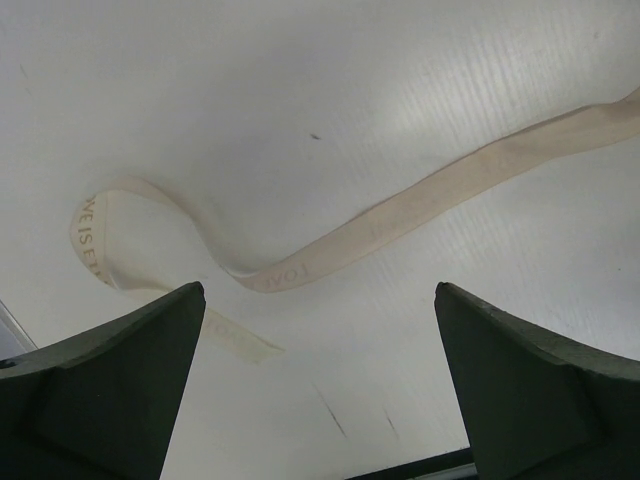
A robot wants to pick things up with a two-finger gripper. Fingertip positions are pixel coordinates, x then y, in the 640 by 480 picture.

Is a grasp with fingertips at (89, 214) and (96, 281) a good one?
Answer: No

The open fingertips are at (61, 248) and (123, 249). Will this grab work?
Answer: Yes

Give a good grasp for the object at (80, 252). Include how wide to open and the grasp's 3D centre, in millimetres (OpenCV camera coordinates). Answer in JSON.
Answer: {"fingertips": [[62, 248], [118, 236]], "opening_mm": 48, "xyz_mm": [-168, -3, 283]}

